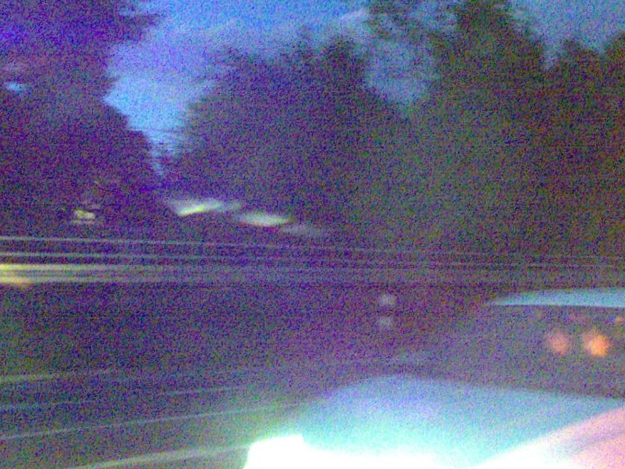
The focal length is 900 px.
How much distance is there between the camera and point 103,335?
14.6 m

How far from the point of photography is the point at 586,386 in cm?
423

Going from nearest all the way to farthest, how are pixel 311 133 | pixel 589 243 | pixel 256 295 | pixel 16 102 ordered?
pixel 16 102 → pixel 256 295 → pixel 311 133 → pixel 589 243

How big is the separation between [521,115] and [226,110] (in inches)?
866

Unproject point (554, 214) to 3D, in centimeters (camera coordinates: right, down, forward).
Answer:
(815, -64, 3065)

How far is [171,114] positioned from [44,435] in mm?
42005

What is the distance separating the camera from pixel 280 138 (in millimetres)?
24885

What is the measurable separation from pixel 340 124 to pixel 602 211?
12.8m

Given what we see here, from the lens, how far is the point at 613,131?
33.3 meters

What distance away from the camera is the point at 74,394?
37.3ft

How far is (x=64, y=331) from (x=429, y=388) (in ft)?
36.5

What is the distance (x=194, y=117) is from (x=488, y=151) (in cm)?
2285

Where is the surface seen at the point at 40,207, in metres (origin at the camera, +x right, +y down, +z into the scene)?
(-5.72, -0.54, 18.62)

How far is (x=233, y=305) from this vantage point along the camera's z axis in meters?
17.0

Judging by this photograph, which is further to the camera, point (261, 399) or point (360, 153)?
point (360, 153)

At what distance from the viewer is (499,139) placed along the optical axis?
29069 millimetres

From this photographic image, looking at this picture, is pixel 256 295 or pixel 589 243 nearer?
pixel 256 295

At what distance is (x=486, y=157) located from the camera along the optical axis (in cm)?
3002

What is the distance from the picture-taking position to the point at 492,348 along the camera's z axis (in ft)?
15.9

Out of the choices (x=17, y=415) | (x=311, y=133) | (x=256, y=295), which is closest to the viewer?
(x=17, y=415)

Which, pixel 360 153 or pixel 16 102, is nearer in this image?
pixel 16 102

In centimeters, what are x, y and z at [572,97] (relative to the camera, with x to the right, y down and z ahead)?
(927, -468, 3269)

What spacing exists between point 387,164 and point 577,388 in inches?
837
